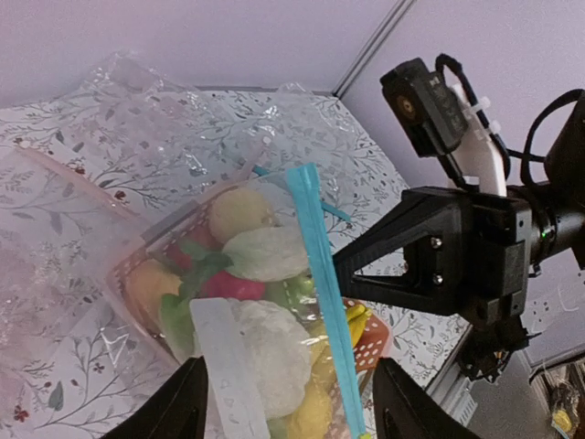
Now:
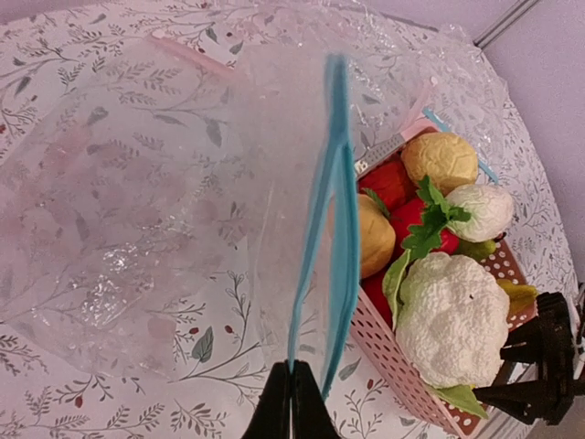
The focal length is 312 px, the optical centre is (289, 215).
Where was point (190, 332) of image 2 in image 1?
[45, 386]
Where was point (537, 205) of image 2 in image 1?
hidden
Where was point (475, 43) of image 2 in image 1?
[334, 93]
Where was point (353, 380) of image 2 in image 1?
hidden
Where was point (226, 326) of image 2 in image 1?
[72, 380]
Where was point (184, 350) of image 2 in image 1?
[42, 401]
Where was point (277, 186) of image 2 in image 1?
[105, 261]
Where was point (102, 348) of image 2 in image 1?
out of view
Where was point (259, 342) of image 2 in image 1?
[100, 393]
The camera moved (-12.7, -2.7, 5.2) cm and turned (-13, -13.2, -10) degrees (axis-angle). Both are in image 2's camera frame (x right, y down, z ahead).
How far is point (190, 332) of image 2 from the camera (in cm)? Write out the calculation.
Match in image 1: (45, 386)
Lens distortion: too large to triangulate
Estimated depth ≈ 24.9 cm
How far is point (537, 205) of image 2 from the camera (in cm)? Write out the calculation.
Match in image 1: hidden, so can't triangulate
Estimated depth ≈ 52.7 cm
